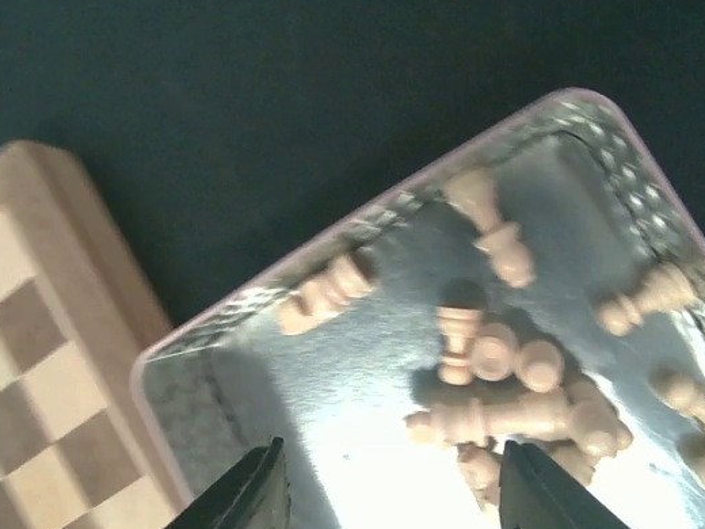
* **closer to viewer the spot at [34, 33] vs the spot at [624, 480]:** spot at [624, 480]
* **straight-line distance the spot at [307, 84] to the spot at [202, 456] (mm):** 147
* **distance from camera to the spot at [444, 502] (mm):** 194
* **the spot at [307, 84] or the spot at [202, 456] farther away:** spot at [307, 84]
